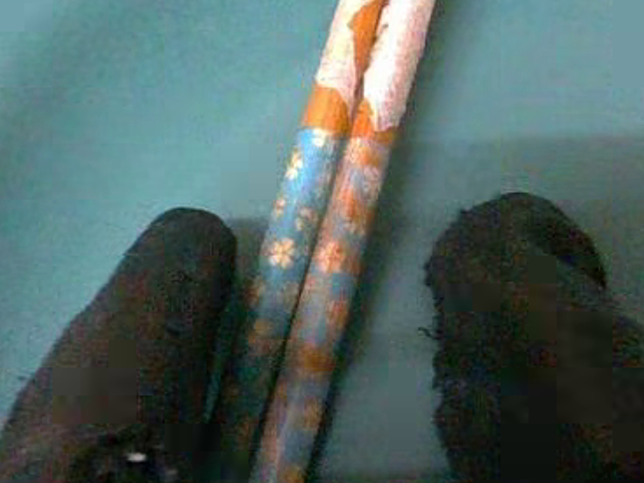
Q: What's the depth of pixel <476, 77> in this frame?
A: That's 4 inches.
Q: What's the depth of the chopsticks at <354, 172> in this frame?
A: That's 4 inches.
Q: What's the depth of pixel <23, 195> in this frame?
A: That's 4 inches.
